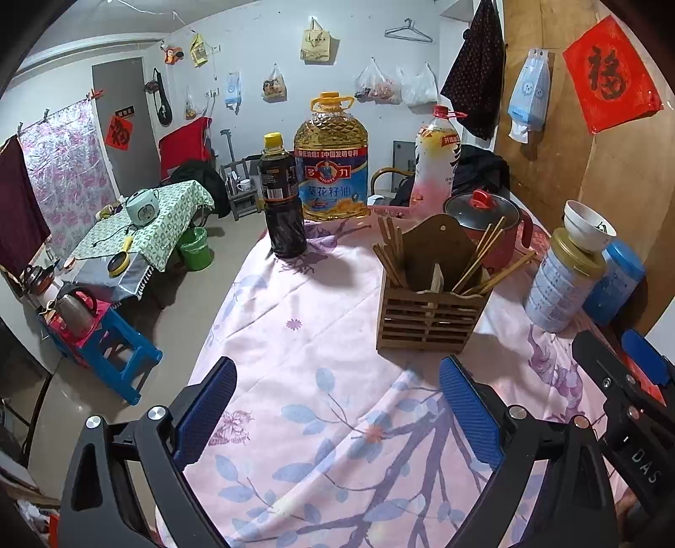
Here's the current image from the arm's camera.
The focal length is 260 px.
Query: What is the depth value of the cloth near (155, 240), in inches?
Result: 48.9 in
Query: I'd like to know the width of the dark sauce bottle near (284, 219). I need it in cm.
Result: 6.8 cm
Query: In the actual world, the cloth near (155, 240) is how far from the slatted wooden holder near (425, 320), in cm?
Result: 153.7 cm
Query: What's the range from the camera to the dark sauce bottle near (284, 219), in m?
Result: 0.503 m
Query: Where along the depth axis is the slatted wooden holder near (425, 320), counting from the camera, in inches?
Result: 13.4 in
